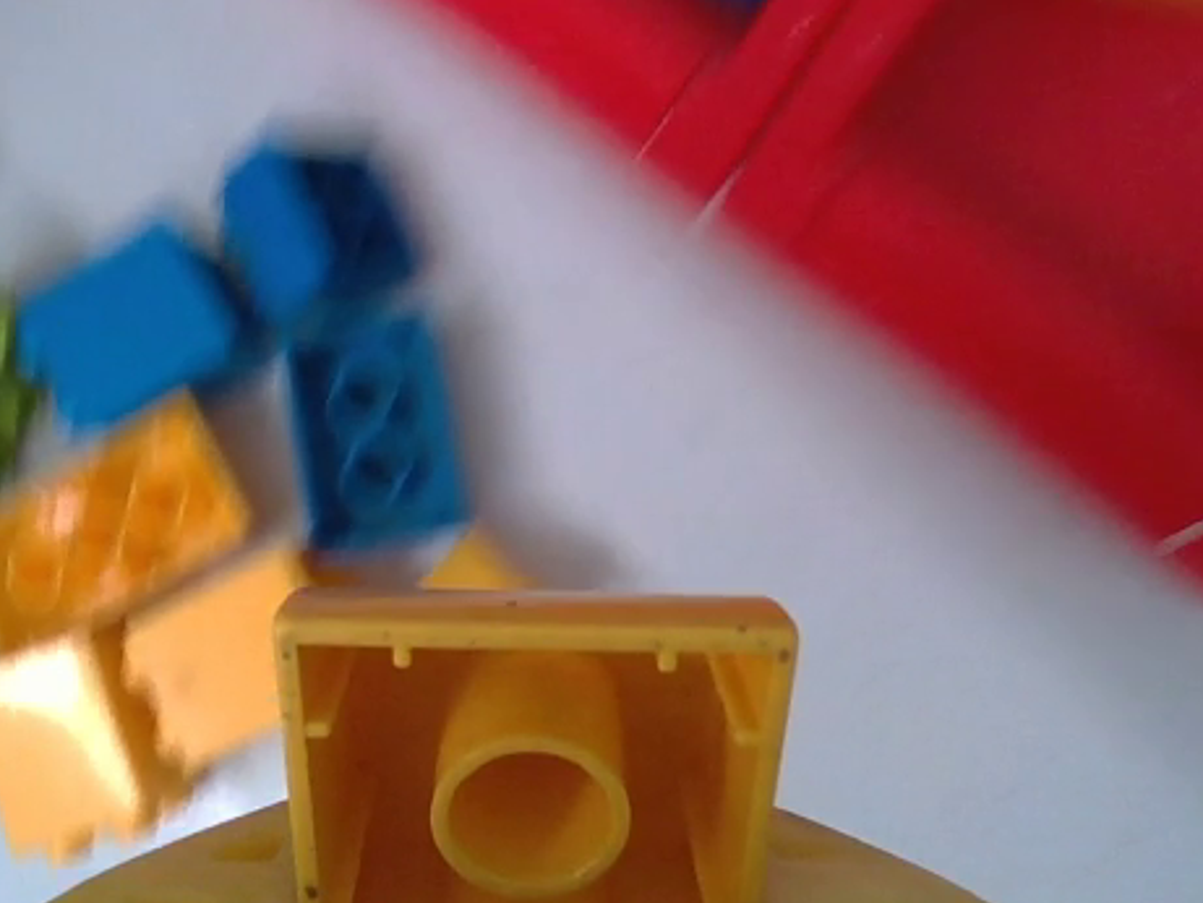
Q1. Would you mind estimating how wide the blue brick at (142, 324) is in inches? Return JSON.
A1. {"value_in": 1.7}

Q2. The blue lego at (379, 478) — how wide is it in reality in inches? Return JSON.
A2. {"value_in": 1.3}

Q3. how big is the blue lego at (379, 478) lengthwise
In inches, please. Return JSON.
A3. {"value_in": 1.9}

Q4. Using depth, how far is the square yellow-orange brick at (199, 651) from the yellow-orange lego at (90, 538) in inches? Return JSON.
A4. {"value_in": 1.5}

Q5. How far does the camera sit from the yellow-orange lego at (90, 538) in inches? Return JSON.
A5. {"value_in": 8.6}

